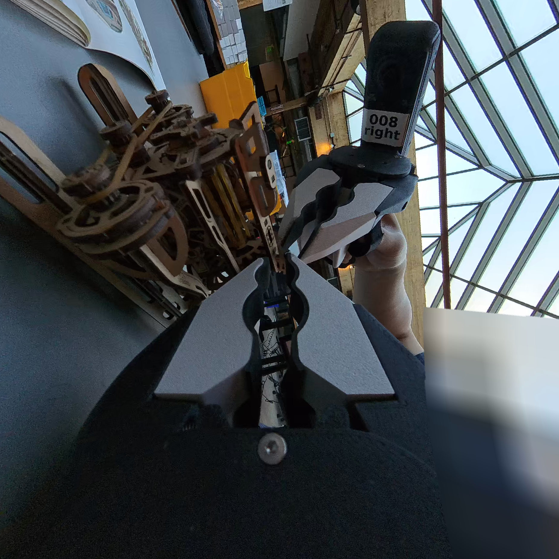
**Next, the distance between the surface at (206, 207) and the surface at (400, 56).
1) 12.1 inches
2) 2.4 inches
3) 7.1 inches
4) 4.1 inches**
3

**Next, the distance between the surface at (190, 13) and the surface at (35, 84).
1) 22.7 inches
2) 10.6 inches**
1

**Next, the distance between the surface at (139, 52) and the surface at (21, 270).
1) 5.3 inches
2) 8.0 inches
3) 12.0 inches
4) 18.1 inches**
2

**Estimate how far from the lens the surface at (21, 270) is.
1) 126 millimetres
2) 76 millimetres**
2

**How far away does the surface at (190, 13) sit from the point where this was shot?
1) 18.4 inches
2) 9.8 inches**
1

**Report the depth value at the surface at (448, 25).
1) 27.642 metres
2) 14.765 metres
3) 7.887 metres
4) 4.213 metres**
4

